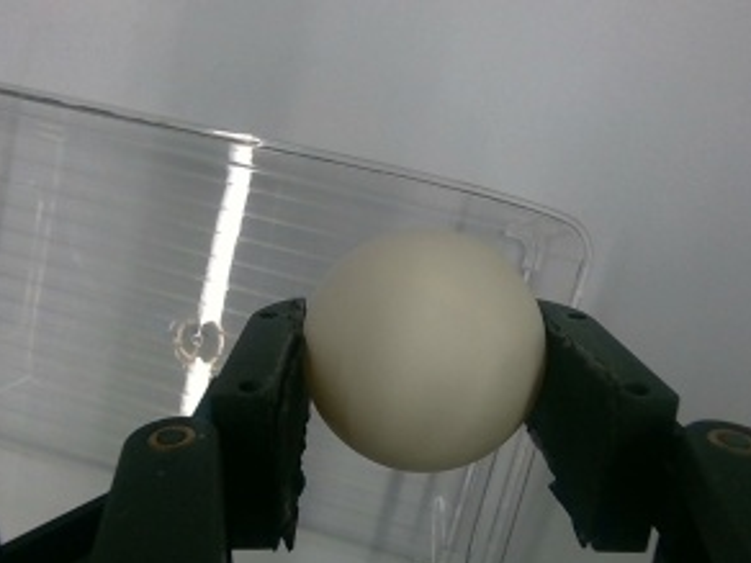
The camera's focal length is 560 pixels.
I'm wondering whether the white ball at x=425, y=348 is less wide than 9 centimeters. Yes.
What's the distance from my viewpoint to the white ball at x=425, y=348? 8.3 centimeters.
